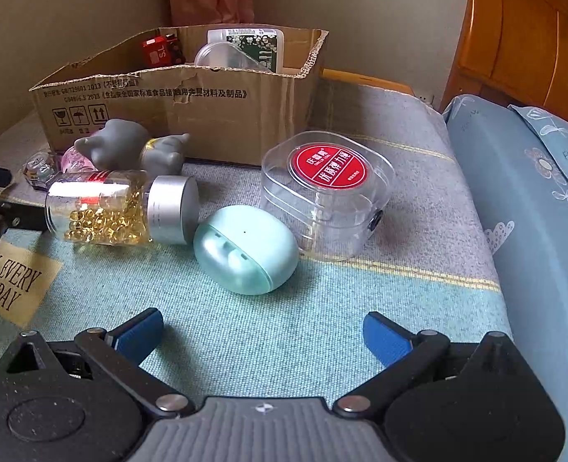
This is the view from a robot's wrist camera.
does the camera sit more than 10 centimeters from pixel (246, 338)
Yes
